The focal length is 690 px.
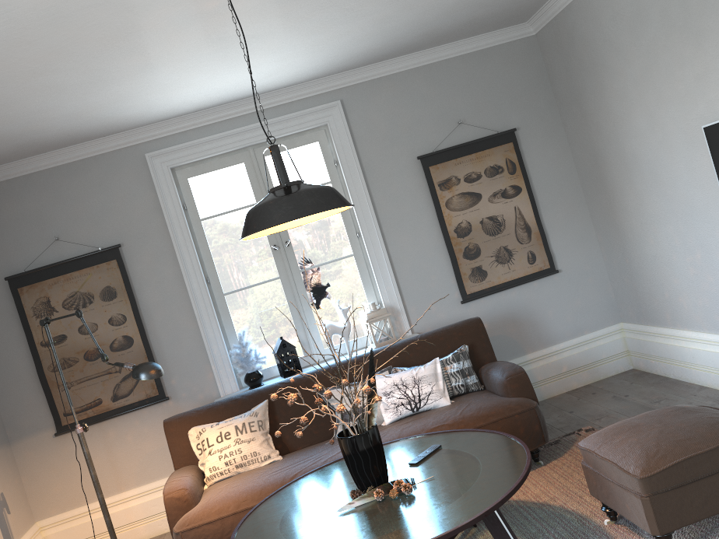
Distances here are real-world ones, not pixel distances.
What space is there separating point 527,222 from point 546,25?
4.73 feet

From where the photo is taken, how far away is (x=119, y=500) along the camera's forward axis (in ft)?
15.7

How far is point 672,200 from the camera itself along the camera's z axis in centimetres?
420

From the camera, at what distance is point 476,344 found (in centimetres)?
450

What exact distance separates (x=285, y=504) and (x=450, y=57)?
3.48 metres

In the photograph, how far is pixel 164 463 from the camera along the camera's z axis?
4837mm

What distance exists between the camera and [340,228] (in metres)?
5.07

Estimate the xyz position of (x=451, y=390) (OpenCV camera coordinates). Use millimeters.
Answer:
(567, 741, 4247)

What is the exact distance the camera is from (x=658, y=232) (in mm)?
4452

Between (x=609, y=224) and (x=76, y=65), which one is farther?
(x=609, y=224)

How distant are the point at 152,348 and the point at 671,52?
3.77 m

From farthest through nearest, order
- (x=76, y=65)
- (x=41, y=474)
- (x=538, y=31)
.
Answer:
(x=538, y=31)
(x=41, y=474)
(x=76, y=65)

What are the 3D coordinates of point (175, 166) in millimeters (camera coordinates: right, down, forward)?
(-1299, -731, 4867)

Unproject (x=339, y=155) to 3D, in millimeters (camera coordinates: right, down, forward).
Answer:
(-145, -828, 5020)

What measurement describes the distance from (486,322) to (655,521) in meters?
2.68

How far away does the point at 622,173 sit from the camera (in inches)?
184

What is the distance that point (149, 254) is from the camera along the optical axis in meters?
4.84

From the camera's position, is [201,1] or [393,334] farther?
[393,334]

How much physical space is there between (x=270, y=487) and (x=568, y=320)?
2.70 meters

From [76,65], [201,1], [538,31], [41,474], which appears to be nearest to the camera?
[201,1]

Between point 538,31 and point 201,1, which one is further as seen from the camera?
point 538,31

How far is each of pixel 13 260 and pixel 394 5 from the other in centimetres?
305

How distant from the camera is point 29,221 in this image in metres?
4.74
